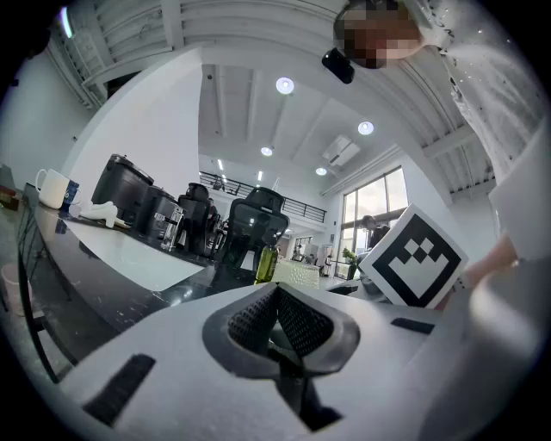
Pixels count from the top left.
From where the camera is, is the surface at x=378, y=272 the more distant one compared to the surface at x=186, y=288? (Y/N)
N
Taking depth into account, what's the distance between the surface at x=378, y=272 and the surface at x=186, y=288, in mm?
303
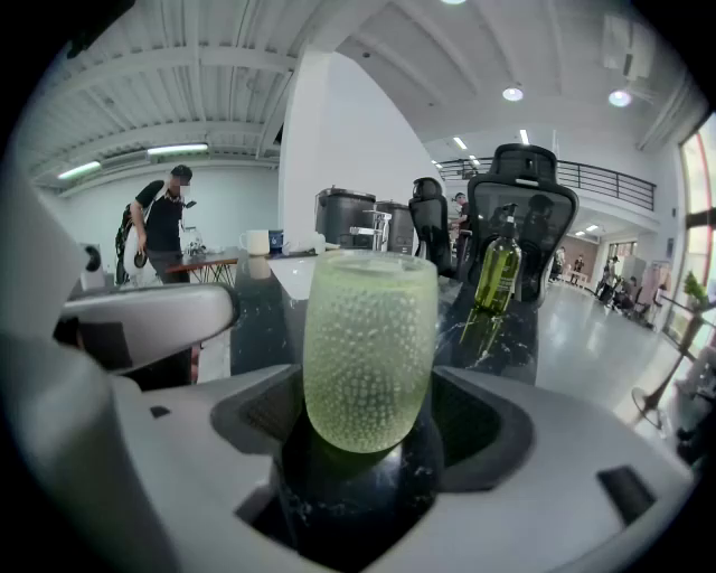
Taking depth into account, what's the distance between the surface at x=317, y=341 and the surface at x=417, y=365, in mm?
44
